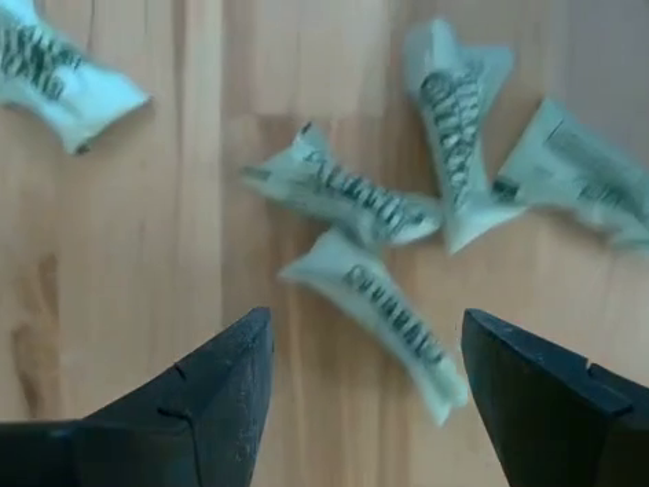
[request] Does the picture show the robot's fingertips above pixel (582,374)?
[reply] yes
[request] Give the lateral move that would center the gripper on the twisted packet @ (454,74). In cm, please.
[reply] right: 2.1 cm
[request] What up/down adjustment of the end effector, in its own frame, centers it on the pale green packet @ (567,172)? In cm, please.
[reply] up: 3.3 cm
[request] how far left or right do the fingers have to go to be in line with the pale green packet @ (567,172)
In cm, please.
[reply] right: 5.3 cm
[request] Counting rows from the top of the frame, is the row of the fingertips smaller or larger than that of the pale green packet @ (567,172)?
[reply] larger
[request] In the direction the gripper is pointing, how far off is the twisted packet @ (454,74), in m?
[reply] about 0.028 m
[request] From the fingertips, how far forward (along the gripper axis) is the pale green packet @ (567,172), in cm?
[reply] about 2.3 cm
